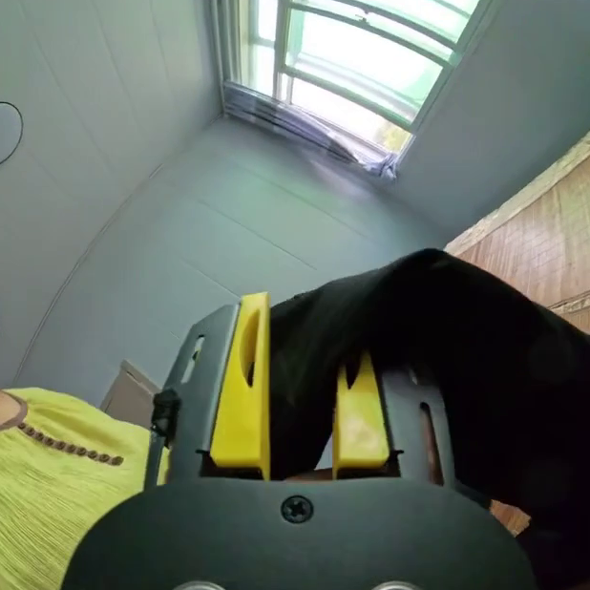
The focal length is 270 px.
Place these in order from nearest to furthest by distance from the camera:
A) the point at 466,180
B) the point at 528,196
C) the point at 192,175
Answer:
the point at 528,196 < the point at 466,180 < the point at 192,175

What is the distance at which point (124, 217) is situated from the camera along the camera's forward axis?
101.15 inches

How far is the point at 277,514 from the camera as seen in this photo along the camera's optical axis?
0.042 meters

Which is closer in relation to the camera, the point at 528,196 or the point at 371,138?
the point at 528,196

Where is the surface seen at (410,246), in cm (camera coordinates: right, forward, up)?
(120.4, 264.5, 51.7)

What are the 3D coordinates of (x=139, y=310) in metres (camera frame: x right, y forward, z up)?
(-1.480, 2.318, -0.134)

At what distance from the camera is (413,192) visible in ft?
8.589

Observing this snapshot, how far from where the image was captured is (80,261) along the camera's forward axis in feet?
7.842

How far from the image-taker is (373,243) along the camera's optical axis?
2.691 m

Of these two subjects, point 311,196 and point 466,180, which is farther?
point 311,196

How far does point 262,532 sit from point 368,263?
2.648 meters

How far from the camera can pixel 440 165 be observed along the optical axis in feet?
7.054

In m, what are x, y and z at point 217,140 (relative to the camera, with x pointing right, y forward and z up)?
(-0.956, 2.921, 1.884)

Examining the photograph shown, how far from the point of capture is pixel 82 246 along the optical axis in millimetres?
2337

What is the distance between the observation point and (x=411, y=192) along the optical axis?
103.64 inches

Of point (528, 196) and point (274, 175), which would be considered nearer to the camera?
point (528, 196)

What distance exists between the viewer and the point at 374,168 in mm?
2648

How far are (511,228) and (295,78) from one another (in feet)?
8.279

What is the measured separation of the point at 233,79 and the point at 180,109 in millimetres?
702

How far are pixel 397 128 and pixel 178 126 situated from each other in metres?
2.378

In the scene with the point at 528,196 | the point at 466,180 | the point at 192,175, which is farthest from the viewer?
the point at 192,175

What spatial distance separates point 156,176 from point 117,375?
2206 millimetres

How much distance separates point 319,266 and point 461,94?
1.971 metres
